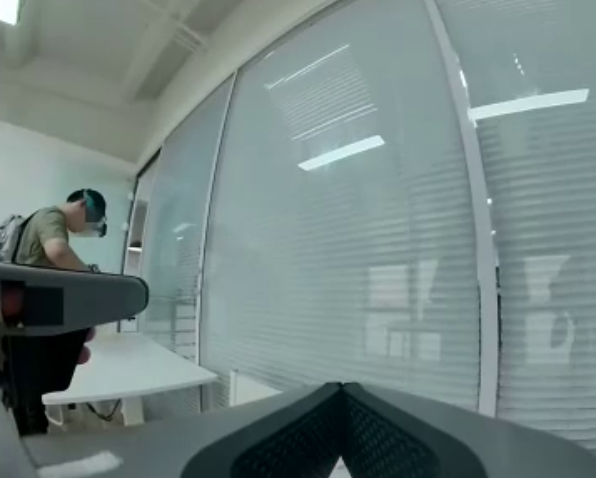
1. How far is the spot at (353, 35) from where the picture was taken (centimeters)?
roughly 78.3cm
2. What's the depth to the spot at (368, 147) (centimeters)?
roughly 64.1cm
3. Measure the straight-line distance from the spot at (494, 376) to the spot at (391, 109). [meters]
roughly 0.675m
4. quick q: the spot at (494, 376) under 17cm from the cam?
no
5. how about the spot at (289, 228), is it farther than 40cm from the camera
yes
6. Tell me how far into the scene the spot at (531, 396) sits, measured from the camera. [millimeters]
roughly 281mm
